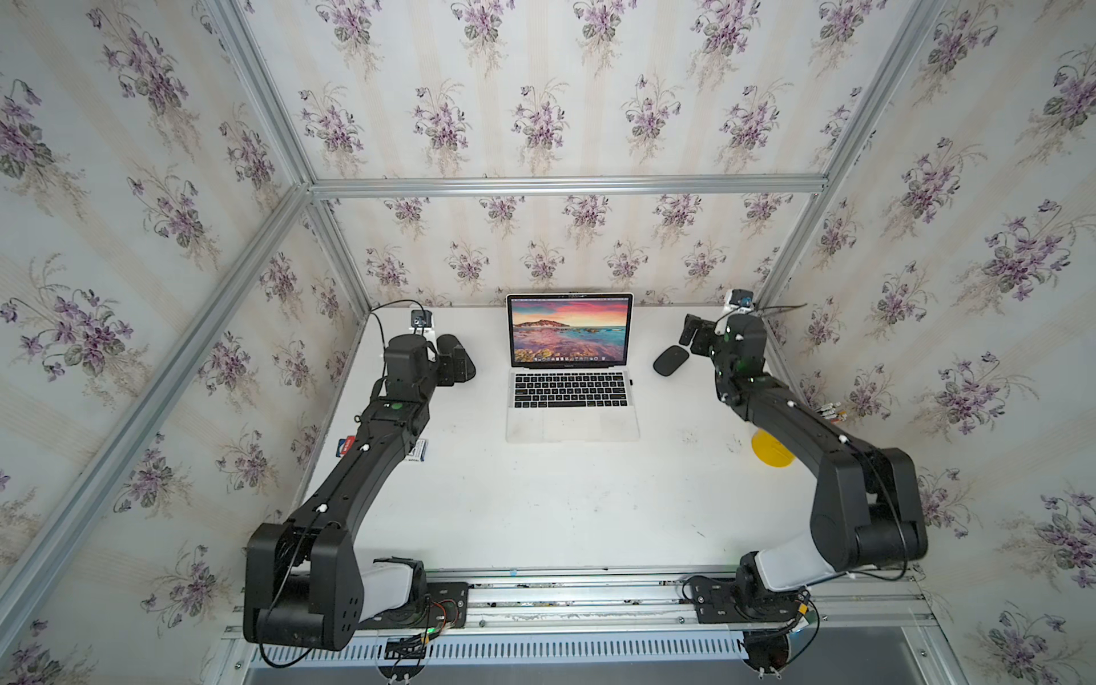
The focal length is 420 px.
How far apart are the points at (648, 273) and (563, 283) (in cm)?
24.5
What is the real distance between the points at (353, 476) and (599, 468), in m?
0.56
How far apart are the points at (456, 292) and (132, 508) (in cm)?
81.5
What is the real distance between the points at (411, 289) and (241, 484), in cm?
63.6
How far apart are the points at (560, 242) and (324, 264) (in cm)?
61.5
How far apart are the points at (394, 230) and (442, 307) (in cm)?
27.0
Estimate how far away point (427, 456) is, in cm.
93.8
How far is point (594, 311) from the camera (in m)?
1.00
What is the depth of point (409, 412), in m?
0.60
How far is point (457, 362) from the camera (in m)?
0.78
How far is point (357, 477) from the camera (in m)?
0.49
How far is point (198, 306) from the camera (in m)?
0.68
